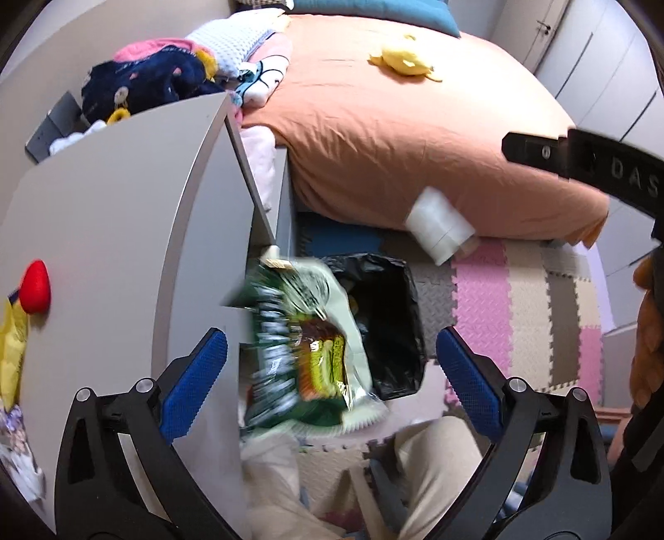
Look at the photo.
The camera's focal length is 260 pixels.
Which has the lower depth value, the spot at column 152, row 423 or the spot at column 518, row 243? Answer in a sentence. Of the spot at column 152, row 423 and the spot at column 518, row 243, the one in front from the camera's view is the spot at column 152, row 423.
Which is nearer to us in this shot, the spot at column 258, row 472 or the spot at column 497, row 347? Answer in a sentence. Comparing the spot at column 258, row 472 with the spot at column 497, row 347, the nearer to the camera is the spot at column 258, row 472.
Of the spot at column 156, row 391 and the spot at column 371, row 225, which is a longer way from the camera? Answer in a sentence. Between the spot at column 156, row 391 and the spot at column 371, row 225, the more distant from the lens is the spot at column 371, row 225.
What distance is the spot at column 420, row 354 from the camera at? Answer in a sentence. Measured from the camera, the spot at column 420, row 354 is 60.9 cm away.
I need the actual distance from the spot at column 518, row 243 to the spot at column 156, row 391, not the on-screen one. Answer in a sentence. The estimated distance from the spot at column 156, row 391 to the spot at column 518, row 243 is 134.6 cm.
